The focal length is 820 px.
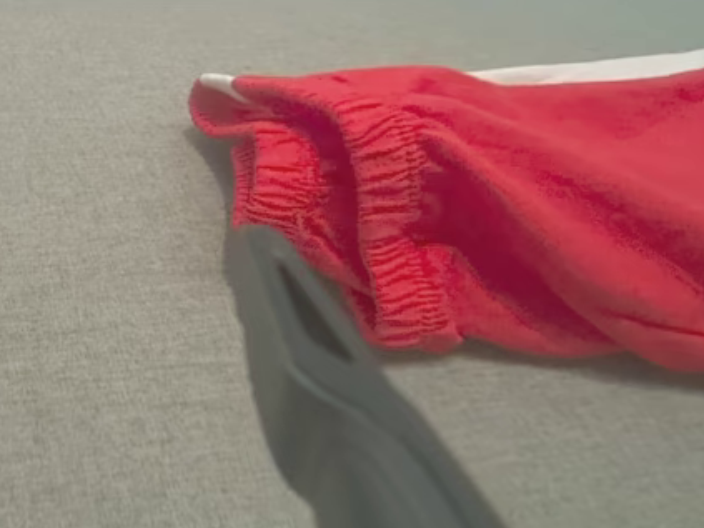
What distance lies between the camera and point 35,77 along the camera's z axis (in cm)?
32.3

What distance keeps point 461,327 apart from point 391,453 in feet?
0.59

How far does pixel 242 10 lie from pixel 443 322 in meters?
0.26

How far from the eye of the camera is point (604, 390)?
26.8 cm

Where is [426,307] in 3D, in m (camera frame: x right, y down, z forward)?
(0.019, 0.012, 0.245)

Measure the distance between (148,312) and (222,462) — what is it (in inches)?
1.98

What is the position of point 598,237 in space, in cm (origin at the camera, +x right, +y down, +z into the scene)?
(6.5, -0.8, 26.0)

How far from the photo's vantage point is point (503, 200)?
249mm

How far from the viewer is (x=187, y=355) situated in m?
0.23

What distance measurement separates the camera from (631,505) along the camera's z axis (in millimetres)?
242

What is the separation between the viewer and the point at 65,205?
0.847 feet

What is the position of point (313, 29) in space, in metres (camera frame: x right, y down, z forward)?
(-0.019, -0.121, 0.434)

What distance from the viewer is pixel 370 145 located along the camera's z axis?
24.6cm

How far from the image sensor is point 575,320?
267mm

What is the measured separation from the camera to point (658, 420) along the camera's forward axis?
26.7 cm

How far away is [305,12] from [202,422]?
301 millimetres

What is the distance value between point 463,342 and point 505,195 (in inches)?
1.76
